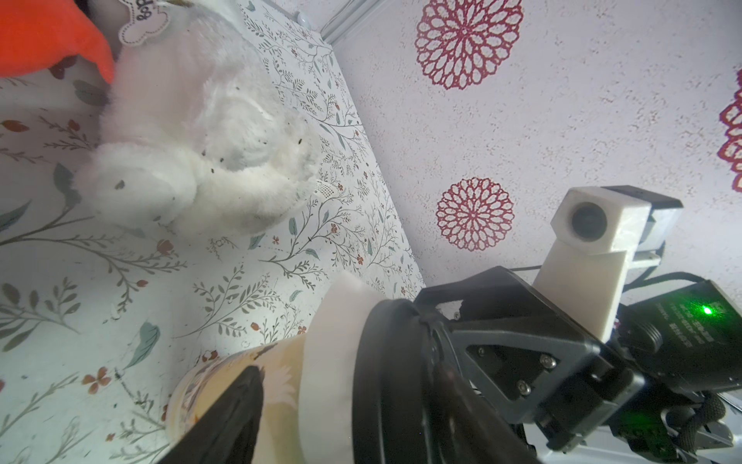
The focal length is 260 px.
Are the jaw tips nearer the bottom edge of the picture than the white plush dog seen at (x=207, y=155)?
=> yes
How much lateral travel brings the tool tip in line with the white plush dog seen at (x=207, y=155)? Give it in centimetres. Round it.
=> 8 to the left
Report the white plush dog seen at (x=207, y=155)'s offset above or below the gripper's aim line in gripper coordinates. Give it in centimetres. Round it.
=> 6 up
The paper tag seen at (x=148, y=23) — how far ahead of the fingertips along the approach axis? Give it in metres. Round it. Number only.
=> 0.14
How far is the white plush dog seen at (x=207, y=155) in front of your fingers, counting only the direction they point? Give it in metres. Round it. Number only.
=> 0.08
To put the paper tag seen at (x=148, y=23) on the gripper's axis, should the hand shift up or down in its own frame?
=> up
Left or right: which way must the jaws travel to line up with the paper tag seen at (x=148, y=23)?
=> left
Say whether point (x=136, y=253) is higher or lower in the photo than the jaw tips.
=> higher
